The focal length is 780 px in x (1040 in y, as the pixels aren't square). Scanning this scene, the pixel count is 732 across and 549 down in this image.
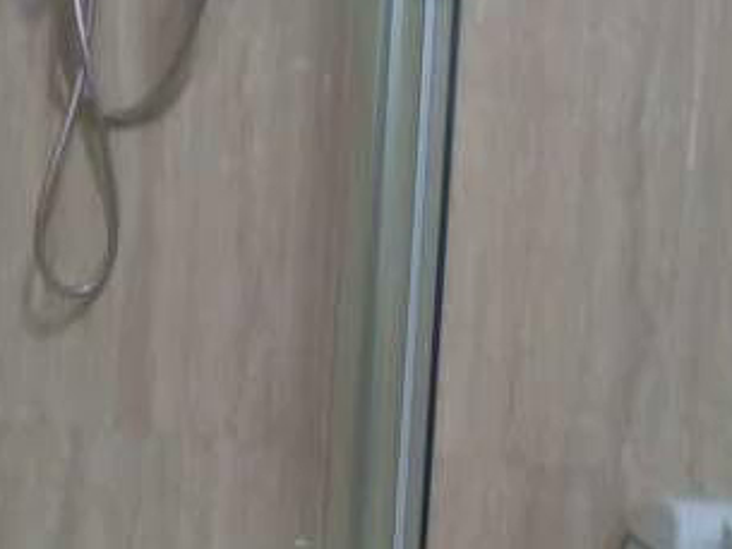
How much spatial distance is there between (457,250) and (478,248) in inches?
1.36

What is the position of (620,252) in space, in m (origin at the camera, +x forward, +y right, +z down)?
(1.273, 0.391, -0.023)

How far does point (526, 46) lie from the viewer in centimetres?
126.3

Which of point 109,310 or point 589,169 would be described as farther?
point 589,169

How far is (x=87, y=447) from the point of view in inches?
44.56

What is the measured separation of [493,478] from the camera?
122.7 centimetres

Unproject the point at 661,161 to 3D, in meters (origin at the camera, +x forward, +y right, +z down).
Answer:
(1.291, 0.454, -0.129)

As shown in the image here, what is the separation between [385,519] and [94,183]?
0.636 metres

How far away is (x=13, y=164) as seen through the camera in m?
1.126

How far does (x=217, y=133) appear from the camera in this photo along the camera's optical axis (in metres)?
1.177

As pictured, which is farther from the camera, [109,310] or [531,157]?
[531,157]

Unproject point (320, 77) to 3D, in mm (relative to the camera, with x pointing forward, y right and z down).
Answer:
(1204, -71, -223)

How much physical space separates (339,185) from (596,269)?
412 mm

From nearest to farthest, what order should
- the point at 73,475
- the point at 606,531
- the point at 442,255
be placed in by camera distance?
the point at 442,255, the point at 73,475, the point at 606,531

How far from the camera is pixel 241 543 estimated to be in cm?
116.3

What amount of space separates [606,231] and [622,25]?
0.792 ft

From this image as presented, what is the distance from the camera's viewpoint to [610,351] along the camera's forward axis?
126.4cm

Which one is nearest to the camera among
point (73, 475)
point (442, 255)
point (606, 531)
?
point (442, 255)

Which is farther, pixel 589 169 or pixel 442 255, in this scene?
pixel 589 169

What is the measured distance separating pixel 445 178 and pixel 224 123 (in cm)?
47.5

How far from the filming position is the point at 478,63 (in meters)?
1.225

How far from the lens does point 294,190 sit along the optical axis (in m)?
1.191

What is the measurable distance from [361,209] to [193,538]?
0.451 meters
